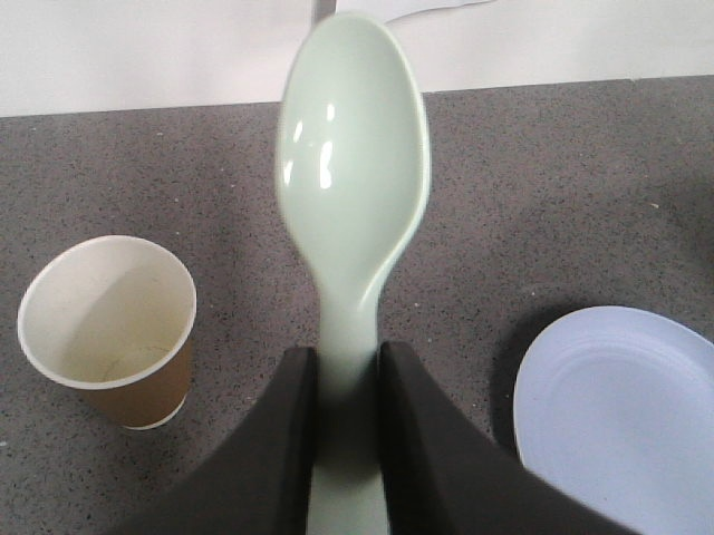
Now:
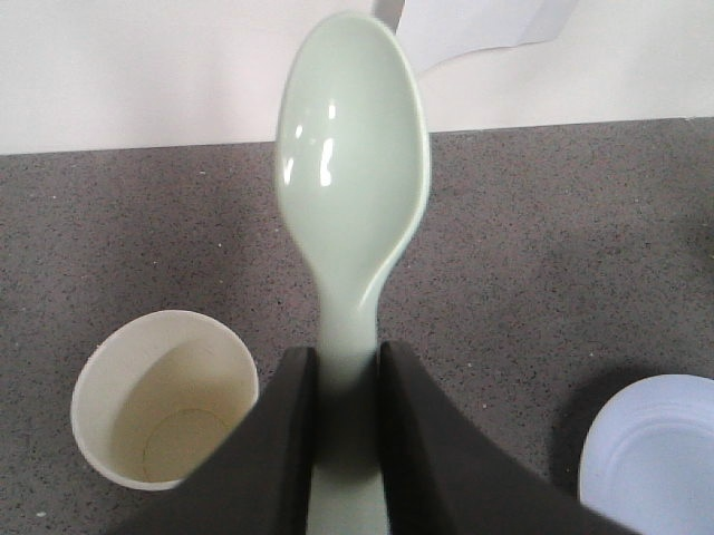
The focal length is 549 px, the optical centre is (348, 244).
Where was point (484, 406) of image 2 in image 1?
[429, 340]
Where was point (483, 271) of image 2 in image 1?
[432, 221]
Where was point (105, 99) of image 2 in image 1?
[60, 61]
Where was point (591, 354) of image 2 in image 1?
[533, 294]
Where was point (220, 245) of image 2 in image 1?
[177, 200]
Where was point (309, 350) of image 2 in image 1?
on the gripper
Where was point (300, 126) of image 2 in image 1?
moved
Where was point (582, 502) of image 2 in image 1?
[516, 418]
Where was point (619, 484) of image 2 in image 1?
[554, 405]
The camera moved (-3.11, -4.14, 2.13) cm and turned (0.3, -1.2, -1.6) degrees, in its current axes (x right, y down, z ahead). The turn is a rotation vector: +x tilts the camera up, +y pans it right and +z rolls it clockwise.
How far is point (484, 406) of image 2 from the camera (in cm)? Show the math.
Match in image 1: (429, 340)
Lens distortion: small
Without the rotation = (429, 340) rotated by (-0.3, 1.2, 1.6) degrees = (438, 346)
Shift in y = 346 - 406 = -60 px
Pixels from centre = 346 - 244 = 102 px
Depth = (focal length * move down - pixels from centre * move ahead) / shift = (549 * (-4.14) - 102 * 2.13) / (-60) = (-2272.86 - 217.26) / (-60) = -2490.12 / (-60) = 41.5 cm
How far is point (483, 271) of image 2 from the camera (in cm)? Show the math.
Match in image 1: (432, 221)
Lens distortion: small
Without the rotation = (432, 221) rotated by (-0.3, 1.2, 1.6) degrees = (444, 226)
Shift in y = 226 - 271 = -45 px
Pixels from centre = 226 - 244 = -18 px
Depth = (focal length * move down - pixels from centre * move ahead) / shift = (549 * (-4.14) - (-18) * 2.13) / (-45) = (-2272.86 - (-38.34)) / (-45) = -2234.52 / (-45) = 49.7 cm
